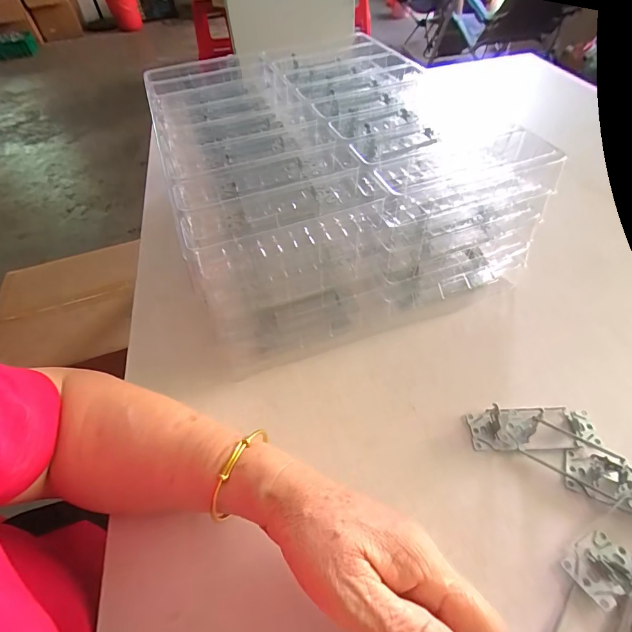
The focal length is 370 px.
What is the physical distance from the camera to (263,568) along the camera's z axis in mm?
271

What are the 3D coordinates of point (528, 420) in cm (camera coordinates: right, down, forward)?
(18.5, 9.1, 31.9)

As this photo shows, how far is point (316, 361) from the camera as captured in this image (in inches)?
15.02

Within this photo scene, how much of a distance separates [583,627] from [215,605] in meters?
0.25

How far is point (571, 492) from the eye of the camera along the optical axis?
0.29 m

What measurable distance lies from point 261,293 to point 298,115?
0.24m

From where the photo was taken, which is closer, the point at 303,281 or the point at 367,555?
the point at 367,555

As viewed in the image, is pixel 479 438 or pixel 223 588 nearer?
pixel 223 588

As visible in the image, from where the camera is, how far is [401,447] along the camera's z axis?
317 millimetres

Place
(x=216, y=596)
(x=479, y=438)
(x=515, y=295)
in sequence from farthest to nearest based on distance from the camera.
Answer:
(x=515, y=295), (x=479, y=438), (x=216, y=596)

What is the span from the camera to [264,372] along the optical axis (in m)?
0.38

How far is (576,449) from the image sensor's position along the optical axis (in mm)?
306

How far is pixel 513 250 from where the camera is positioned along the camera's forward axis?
1.285 feet

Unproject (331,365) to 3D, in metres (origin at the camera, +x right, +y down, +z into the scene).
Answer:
(0.016, 0.051, 0.378)

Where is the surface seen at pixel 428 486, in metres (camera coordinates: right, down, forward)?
(0.090, 0.137, 0.294)

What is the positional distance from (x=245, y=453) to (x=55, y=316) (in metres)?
0.78

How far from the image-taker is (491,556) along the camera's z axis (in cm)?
26.4

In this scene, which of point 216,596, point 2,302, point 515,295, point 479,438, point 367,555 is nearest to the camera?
point 367,555

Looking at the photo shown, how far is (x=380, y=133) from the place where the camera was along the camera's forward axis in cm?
38.0

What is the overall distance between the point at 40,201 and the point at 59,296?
1.33m

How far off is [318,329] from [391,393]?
0.312ft

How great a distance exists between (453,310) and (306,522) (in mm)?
283
